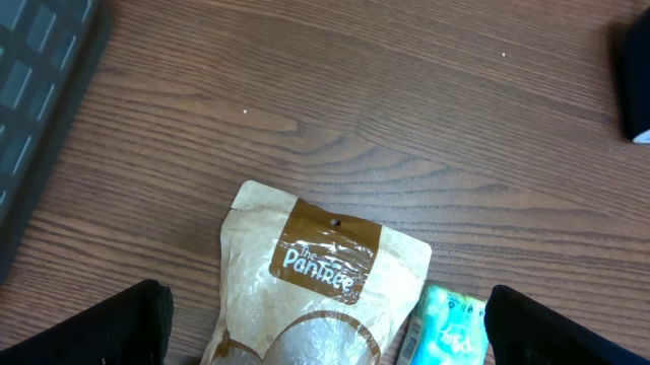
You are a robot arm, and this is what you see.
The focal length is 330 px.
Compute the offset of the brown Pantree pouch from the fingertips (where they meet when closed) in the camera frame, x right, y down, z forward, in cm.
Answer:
(-0.1, 2.8, 13.4)
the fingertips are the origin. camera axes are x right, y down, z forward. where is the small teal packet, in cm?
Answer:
(8.4, 7.7, 13.4)
